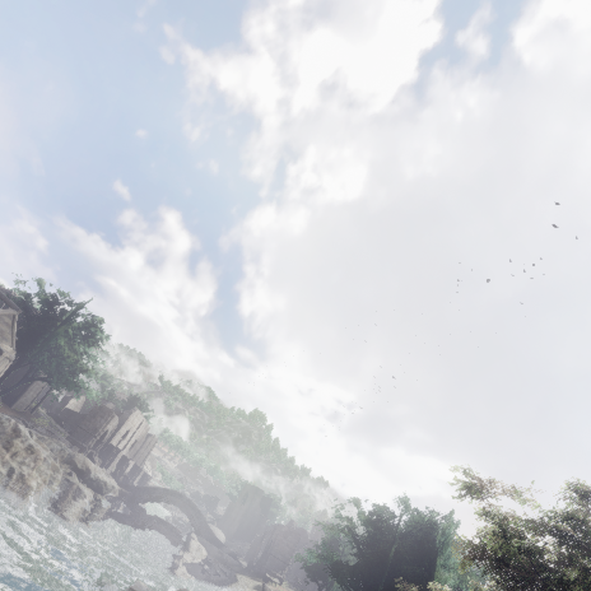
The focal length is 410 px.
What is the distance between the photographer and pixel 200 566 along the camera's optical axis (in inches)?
1757

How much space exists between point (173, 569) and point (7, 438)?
20.6 meters

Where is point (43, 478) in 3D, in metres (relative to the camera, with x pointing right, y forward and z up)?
(-19.92, 32.56, -14.40)

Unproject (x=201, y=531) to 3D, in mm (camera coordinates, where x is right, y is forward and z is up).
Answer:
(-12562, 55365, -31457)

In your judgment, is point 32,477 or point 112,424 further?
point 112,424

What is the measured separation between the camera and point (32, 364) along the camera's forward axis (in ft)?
134

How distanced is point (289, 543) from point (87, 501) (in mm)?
29300

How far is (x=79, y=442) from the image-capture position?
54.8m

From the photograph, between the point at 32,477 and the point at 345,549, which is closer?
the point at 32,477

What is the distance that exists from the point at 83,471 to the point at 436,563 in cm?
3329

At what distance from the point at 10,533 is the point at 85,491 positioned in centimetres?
1645

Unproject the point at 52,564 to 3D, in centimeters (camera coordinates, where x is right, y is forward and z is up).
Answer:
(-1379, 2353, -1525)

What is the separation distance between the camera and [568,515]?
51.1 feet

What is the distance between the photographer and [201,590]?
119 ft

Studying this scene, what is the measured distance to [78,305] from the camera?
45.3 m

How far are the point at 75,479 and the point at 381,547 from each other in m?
28.7

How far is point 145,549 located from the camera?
40.8 metres

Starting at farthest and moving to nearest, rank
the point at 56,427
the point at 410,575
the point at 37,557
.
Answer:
the point at 56,427, the point at 410,575, the point at 37,557

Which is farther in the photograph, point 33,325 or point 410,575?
point 33,325

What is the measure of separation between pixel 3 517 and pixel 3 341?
1527 cm

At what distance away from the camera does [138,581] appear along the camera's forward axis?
2384cm

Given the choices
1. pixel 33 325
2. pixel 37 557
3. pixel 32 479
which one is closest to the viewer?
pixel 37 557

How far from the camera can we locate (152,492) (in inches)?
2210
